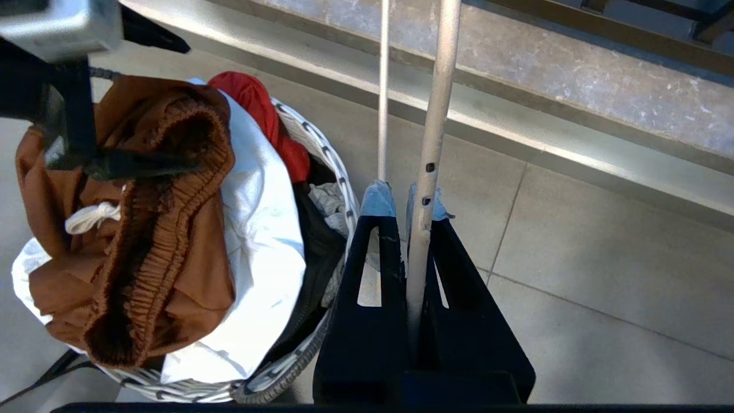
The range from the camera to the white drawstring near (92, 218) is thirty-two centimetres.
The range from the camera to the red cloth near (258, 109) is forty-one centimetres.
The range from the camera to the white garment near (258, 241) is forty centimetres.
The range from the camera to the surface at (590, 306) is seventy centimetres.
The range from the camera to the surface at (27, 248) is forty-one centimetres.
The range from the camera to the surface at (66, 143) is twenty-two centimetres.
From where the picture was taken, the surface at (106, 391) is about forty-eight centimetres away.
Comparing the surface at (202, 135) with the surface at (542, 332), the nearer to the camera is the surface at (202, 135).
